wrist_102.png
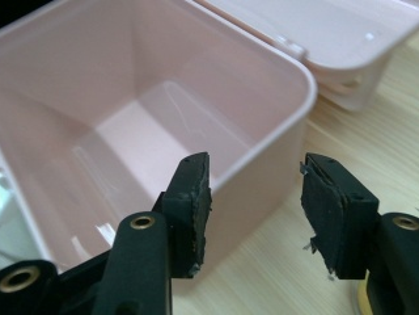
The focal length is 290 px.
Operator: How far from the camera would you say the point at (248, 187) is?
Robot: Maybe 15.9 centimeters.
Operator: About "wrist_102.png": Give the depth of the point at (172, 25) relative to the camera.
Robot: 25.3 centimeters, roughly.
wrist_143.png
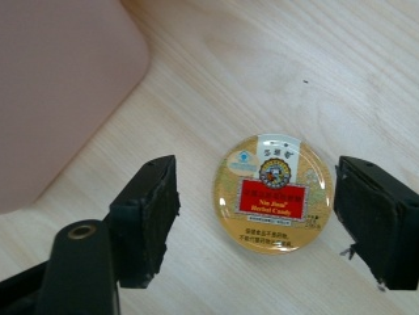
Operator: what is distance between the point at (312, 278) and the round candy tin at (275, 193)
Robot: roughly 6.6 centimeters
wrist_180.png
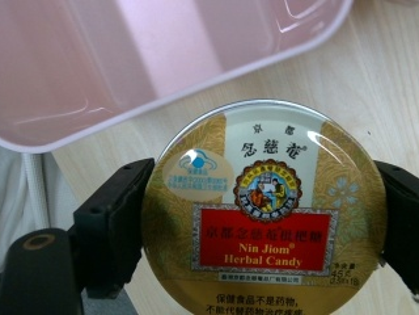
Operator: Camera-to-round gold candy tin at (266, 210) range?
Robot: About 6.9 centimeters.
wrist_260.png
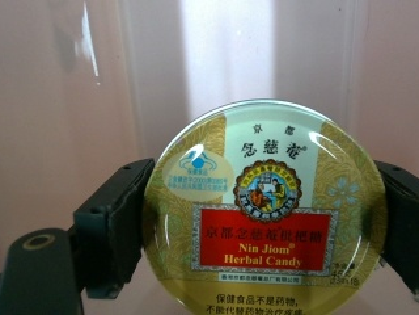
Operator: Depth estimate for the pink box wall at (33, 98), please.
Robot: Depth: 19.3 centimeters.
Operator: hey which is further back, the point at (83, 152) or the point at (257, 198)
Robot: The point at (83, 152), I'd say.
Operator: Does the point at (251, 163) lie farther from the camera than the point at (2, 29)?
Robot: No.
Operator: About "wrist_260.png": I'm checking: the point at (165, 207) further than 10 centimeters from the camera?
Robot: No.
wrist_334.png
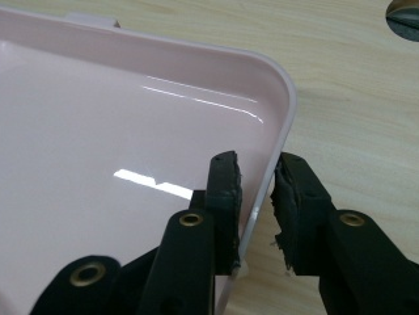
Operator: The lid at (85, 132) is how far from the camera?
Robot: Close to 17.9 centimeters.
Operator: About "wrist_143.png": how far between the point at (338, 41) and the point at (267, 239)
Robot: 13.8 centimeters or so.
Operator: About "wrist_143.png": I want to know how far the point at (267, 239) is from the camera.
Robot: Depth: 16.0 centimeters.
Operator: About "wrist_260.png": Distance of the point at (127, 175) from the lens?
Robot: Approximately 8.3 centimeters.
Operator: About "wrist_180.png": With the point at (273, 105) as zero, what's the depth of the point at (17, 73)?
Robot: By about 17.5 centimeters.
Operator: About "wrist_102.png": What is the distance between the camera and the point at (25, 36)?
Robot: About 23.1 centimeters from the camera.
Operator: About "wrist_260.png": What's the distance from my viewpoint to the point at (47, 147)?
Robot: Depth: 20.3 centimeters.
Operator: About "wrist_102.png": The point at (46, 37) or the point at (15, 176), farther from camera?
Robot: It's the point at (46, 37).
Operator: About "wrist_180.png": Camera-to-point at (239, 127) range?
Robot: 6.6 centimeters or so.
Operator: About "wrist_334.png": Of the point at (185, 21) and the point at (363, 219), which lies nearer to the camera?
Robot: The point at (363, 219), it seems.
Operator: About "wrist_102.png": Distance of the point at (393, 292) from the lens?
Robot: Maybe 6.0 centimeters.
